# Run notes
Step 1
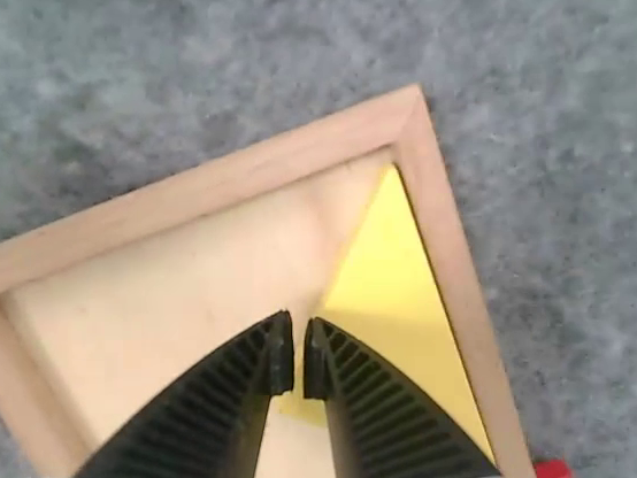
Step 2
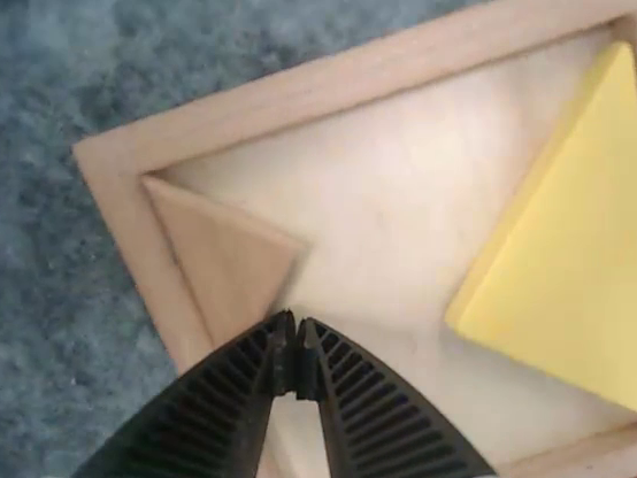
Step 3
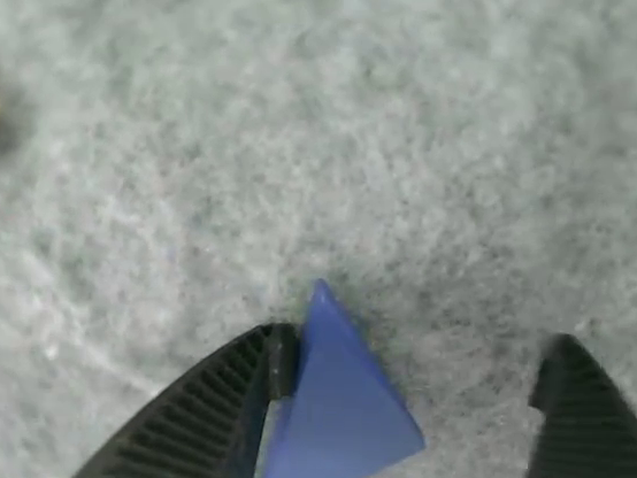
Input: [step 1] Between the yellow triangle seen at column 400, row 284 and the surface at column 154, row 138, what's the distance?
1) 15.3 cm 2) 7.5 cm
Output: 2)
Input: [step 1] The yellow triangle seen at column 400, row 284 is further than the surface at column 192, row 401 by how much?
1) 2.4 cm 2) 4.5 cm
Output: 2)
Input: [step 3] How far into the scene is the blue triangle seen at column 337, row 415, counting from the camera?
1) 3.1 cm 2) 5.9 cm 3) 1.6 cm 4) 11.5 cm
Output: 4)
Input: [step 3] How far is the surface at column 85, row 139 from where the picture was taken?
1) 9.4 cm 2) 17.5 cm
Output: 1)
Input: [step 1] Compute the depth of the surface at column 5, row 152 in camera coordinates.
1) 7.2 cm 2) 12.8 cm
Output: 2)
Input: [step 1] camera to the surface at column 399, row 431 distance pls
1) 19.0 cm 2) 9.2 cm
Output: 2)
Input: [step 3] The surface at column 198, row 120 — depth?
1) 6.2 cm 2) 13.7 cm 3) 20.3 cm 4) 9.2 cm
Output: 4)
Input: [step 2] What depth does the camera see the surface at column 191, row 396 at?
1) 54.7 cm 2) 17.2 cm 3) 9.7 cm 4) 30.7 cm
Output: 3)
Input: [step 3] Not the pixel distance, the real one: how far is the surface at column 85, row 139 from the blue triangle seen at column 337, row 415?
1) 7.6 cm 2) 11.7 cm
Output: 1)
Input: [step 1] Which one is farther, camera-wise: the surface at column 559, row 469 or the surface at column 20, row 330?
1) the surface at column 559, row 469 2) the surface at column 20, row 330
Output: 1)
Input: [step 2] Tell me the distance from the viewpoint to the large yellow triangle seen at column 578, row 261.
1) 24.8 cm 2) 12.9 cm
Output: 2)
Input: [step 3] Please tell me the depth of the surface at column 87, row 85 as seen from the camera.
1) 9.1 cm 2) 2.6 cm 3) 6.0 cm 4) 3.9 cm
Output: 1)
